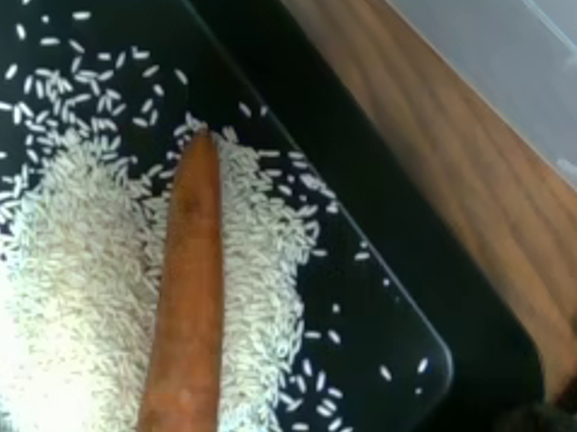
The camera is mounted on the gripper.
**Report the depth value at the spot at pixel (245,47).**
about 30.6 centimetres

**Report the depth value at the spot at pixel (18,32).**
about 27.5 centimetres

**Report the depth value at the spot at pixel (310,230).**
about 32.1 centimetres

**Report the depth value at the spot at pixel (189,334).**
about 27.2 centimetres

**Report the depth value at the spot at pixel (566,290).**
about 37.7 centimetres

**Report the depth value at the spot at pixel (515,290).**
about 36.5 centimetres

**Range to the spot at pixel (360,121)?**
about 29.8 centimetres

